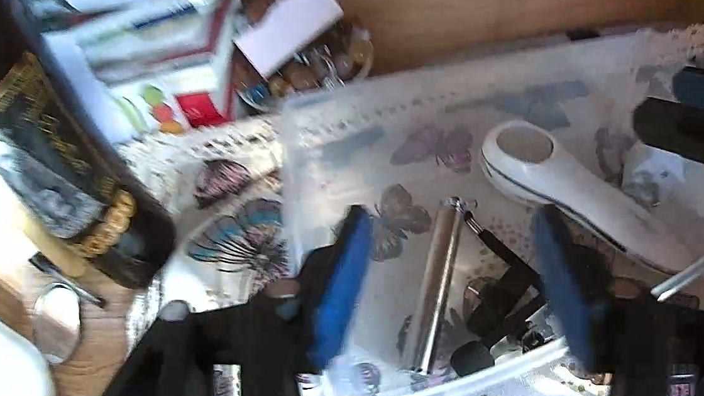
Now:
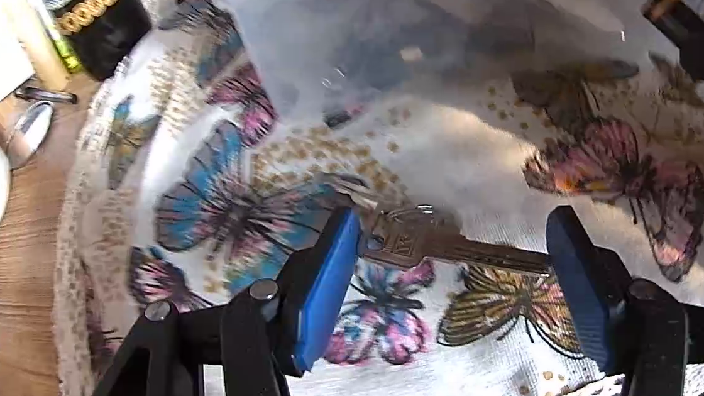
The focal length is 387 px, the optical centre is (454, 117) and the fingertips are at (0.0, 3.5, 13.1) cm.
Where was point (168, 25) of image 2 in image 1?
[200, 253]
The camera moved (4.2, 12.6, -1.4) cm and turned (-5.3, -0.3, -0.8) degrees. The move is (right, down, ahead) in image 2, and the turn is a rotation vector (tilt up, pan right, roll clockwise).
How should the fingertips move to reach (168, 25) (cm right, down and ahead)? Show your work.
Same point in image 1: (200, 253)
Lens distortion: too large to triangulate
Depth by eye: about 20.7 cm
Right of the camera: about -19.6 cm
Down from the camera: about -6.3 cm
From the fingertips = (right, down, depth) - fingertips = (-19.6, -6.3, 20.7) - (0.0, 3.5, 13.1) = (-19.6, -9.8, 7.6) cm
Between the fingers? no
